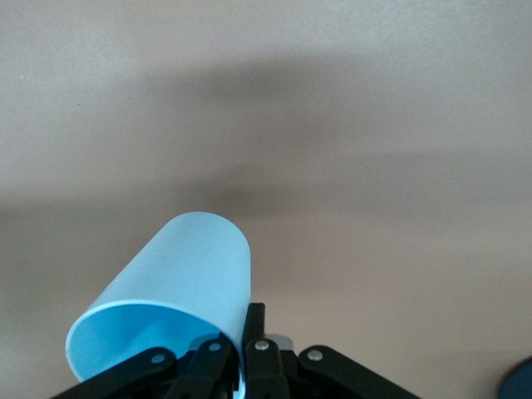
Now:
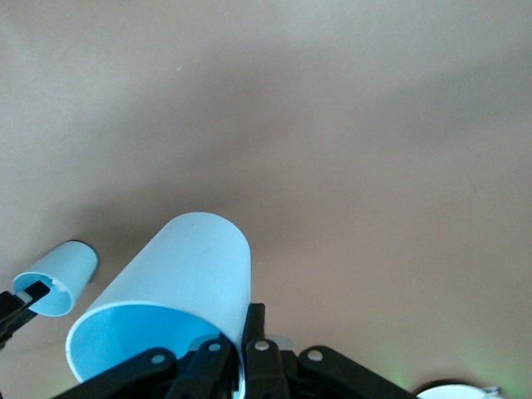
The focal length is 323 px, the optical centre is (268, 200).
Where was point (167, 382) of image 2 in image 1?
on the gripper
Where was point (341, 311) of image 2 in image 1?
hidden
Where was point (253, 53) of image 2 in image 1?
[98, 81]
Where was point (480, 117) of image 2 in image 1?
[340, 208]
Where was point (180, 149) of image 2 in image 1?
[22, 162]
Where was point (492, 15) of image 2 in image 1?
[353, 104]
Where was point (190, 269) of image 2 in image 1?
moved
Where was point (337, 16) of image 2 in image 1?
[188, 63]
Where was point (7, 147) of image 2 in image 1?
out of view
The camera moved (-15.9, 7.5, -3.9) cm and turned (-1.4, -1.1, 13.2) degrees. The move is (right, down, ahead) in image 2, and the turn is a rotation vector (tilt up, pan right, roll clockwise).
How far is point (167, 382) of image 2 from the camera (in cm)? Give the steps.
In image 1: it moves with the camera, so can't triangulate
Depth: about 10.5 cm
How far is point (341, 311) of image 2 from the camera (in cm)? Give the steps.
In image 1: hidden, so can't triangulate
Depth: about 50.2 cm
